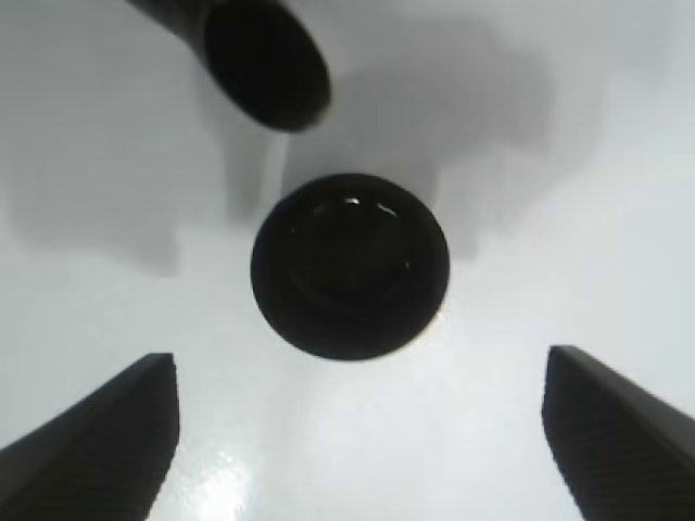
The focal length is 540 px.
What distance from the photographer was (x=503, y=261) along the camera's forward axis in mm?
180

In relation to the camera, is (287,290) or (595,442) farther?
(287,290)

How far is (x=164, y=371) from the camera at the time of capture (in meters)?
0.111

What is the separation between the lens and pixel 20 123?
152 mm

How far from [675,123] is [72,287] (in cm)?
19.5

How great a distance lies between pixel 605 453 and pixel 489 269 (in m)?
0.090

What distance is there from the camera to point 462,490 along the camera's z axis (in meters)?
0.202

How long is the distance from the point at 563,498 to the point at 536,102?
0.148m

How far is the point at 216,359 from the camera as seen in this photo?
6.99 inches

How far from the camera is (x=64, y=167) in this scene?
15.7 cm

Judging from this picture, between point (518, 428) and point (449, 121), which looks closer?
point (449, 121)

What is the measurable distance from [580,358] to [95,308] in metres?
0.138

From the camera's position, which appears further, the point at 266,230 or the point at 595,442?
the point at 266,230

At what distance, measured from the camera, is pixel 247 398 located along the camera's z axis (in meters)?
0.183

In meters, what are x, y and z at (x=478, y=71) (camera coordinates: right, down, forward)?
(0.039, -0.051, 0.163)

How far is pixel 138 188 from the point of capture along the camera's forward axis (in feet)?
0.526

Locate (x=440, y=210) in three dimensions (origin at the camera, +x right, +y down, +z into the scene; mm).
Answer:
(30, -10, 173)

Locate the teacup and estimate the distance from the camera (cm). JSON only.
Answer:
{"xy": [350, 266], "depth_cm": 16.6}
